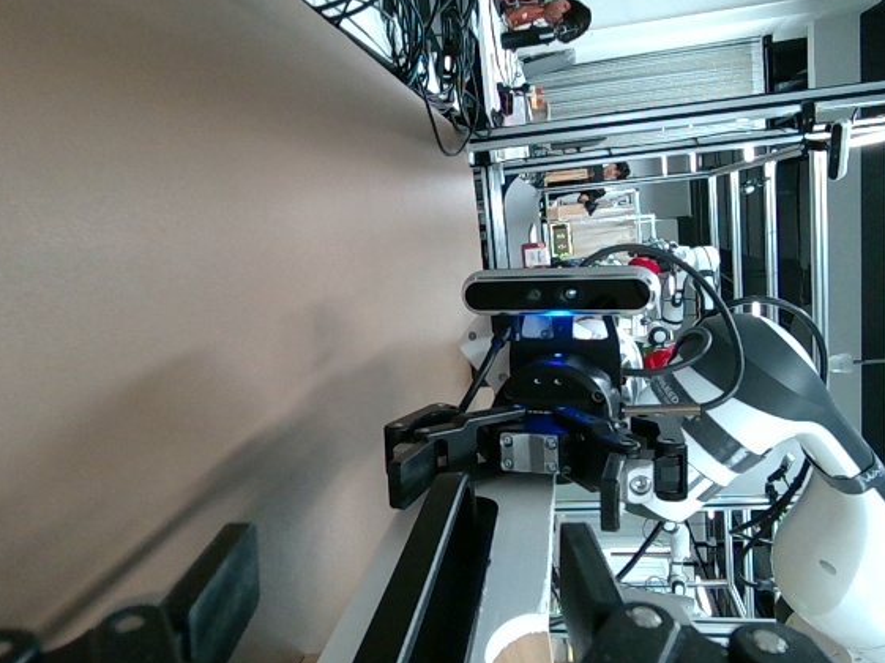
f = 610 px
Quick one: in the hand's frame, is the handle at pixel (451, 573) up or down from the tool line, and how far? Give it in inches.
down by 1
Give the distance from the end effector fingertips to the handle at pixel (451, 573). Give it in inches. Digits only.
2
